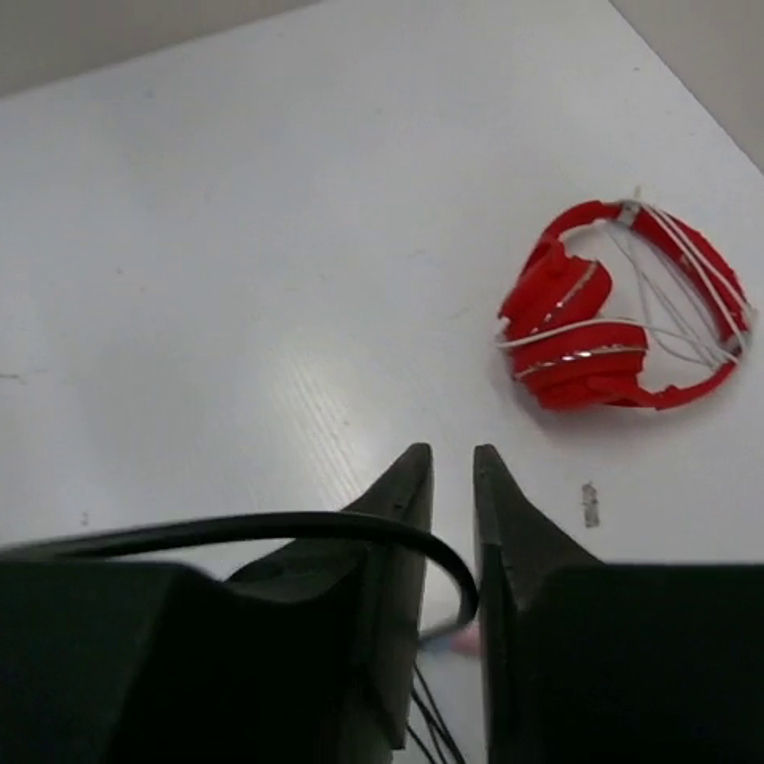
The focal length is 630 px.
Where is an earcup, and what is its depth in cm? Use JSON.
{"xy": [591, 365], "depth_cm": 40.0}
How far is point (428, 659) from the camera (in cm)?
38.6
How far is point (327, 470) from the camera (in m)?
0.43
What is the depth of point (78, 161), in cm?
51.3
